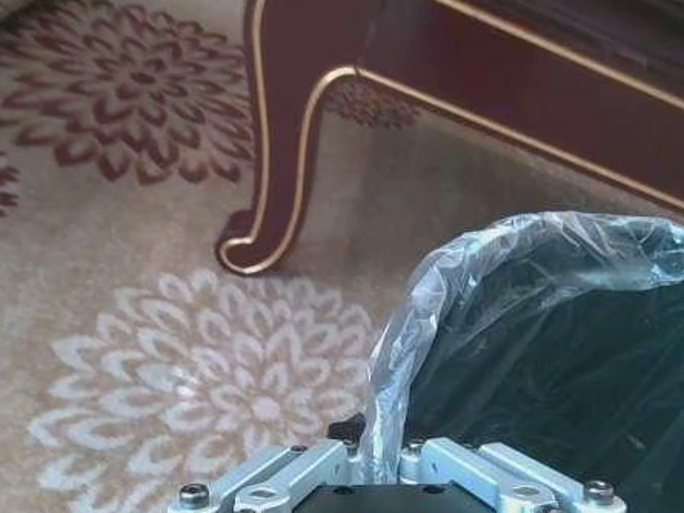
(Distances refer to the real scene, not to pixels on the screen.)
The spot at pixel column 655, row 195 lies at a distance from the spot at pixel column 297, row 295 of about 435mm.
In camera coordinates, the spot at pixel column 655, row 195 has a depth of 637mm.
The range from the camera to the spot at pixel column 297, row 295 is 797mm.
